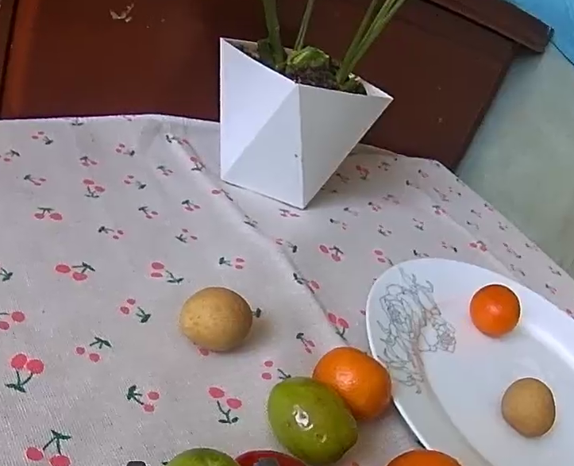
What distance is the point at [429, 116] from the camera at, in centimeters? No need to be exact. 54cm
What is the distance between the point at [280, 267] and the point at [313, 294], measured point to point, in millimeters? 23mm
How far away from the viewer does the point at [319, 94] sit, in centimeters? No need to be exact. 33cm
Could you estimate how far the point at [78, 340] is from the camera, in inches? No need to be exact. 9in
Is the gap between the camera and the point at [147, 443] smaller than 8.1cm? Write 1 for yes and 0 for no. 0
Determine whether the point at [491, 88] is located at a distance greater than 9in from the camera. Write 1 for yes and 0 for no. 1
